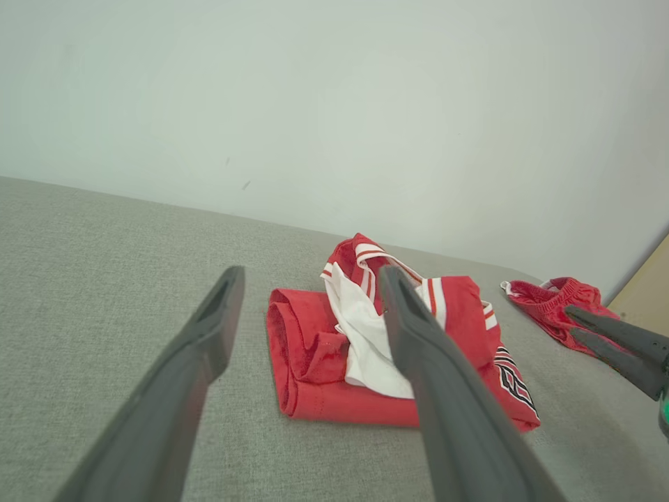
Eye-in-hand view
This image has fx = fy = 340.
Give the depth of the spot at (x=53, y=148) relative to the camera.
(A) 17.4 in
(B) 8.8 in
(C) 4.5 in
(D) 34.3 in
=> A
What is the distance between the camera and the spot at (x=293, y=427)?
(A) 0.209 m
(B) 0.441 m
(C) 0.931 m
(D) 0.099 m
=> A
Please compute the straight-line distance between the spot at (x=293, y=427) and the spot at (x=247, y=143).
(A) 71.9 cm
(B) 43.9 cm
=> B
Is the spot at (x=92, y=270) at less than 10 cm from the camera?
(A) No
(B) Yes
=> A
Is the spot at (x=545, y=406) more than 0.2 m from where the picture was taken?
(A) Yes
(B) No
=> A
